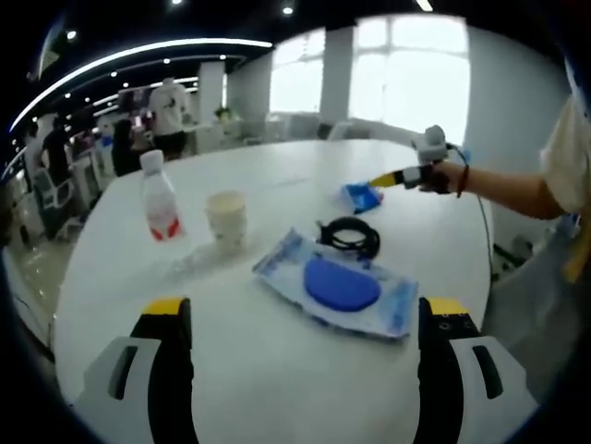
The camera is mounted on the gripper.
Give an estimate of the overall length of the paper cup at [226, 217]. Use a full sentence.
The longest visible dimension of the paper cup at [226, 217] is 9.5cm.
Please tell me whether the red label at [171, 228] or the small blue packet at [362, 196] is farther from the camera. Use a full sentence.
Given the red label at [171, 228] and the small blue packet at [362, 196], the farther one from the lens is the small blue packet.
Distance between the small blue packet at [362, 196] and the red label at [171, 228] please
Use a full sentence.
A straight line from the small blue packet at [362, 196] to the red label at [171, 228] would be 41.9cm long.
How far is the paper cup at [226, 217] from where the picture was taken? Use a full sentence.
Judging by eye, the paper cup at [226, 217] is 25.8cm from the camera.
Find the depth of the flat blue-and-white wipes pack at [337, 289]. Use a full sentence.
Judging by eye, the flat blue-and-white wipes pack at [337, 289] is 23.4cm from the camera.
